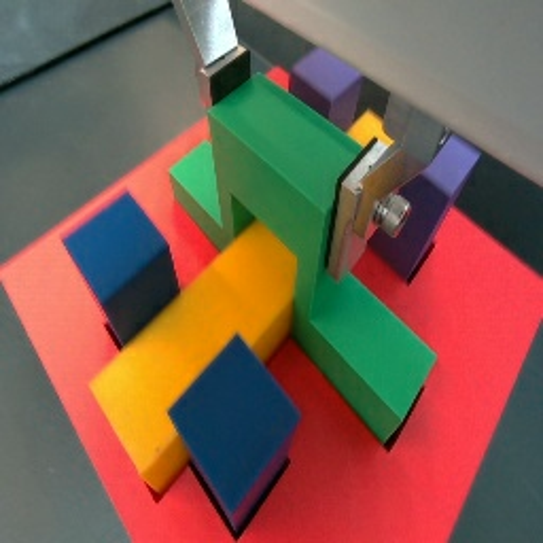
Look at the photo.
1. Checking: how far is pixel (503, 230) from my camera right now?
27 centimeters.
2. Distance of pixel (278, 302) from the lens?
15 centimeters.
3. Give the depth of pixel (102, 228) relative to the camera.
13 centimeters.
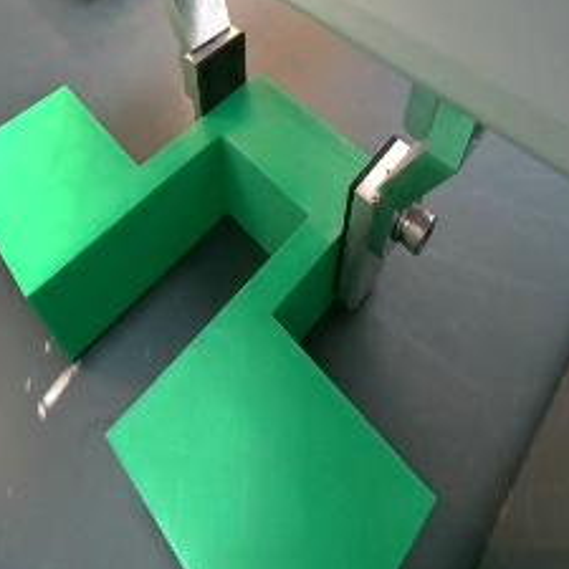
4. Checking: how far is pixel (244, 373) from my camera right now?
10 centimeters.
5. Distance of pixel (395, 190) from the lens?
10 centimeters.
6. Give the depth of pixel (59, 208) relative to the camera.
12 centimeters.
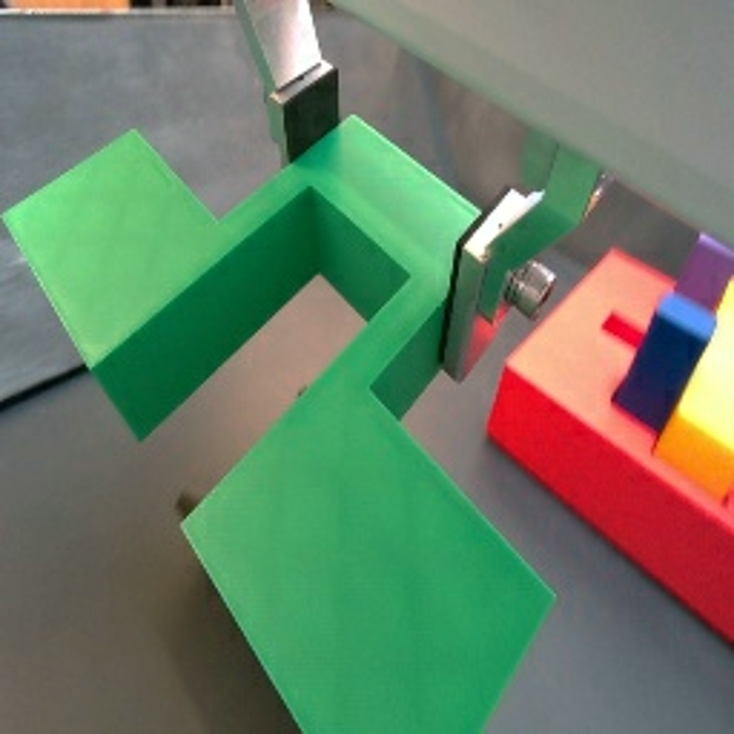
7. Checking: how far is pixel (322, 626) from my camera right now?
9 centimeters.
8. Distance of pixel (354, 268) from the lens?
15 centimeters.
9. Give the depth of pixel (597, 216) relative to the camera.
52 centimeters.
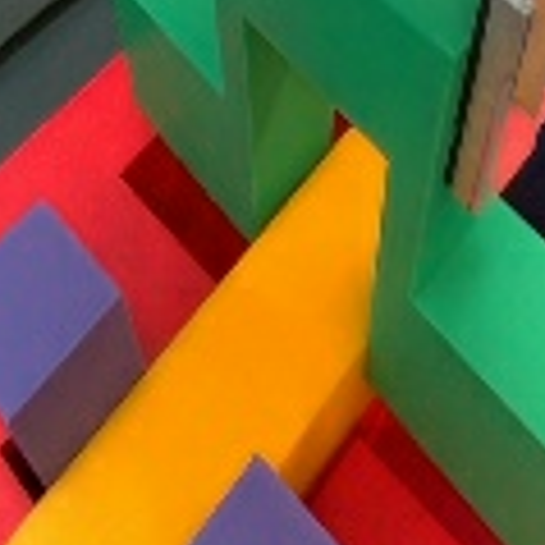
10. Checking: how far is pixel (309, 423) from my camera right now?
17 centimeters.
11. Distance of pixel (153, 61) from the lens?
21 centimeters.
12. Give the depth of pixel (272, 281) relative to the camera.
19 centimeters.
